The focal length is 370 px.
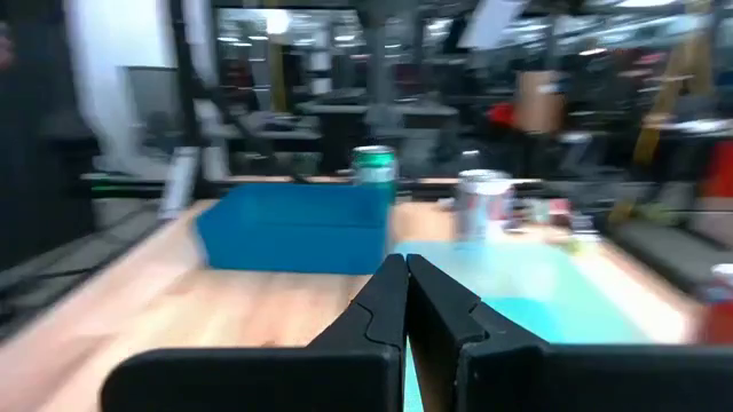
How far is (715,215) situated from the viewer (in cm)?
302.6

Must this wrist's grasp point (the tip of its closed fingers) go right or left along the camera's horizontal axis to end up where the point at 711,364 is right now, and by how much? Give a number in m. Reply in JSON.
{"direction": "right", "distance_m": 0.021}

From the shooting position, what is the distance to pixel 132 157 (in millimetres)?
3043

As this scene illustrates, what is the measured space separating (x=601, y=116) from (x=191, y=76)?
7.783 feet

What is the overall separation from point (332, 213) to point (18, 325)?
40.1cm

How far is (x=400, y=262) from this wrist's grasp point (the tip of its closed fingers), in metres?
0.012

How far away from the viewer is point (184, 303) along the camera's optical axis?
1.349 ft

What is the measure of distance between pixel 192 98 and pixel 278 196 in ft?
0.866

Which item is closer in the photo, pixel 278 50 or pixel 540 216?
pixel 540 216

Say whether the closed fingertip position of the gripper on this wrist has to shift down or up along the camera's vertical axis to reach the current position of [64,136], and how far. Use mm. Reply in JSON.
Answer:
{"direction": "up", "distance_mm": 153}

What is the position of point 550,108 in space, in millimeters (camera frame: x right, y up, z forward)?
(1106, 614, 2317)

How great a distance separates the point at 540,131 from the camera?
2378 millimetres

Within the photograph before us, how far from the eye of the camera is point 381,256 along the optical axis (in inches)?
18.58

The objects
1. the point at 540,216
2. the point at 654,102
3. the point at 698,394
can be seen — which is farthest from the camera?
the point at 654,102

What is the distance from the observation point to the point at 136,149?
307.5 cm

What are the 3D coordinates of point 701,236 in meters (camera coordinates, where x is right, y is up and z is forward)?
(2.387, -0.221, 2.678)

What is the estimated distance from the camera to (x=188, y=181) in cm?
71.2

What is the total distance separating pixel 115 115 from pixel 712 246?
4.474 m

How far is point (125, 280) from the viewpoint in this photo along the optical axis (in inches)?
17.81

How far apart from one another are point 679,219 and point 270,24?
3.707m

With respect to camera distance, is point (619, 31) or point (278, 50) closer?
point (619, 31)

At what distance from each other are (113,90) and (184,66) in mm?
2824

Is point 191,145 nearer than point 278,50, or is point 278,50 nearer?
point 191,145

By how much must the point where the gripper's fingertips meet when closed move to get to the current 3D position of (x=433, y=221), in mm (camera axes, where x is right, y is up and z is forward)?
(96, -9, 554)

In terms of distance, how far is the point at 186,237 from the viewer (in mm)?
578

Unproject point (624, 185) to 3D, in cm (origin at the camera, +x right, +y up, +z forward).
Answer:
(214.6, 17.2, 315.0)

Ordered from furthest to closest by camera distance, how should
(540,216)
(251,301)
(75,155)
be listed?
(75,155)
(540,216)
(251,301)
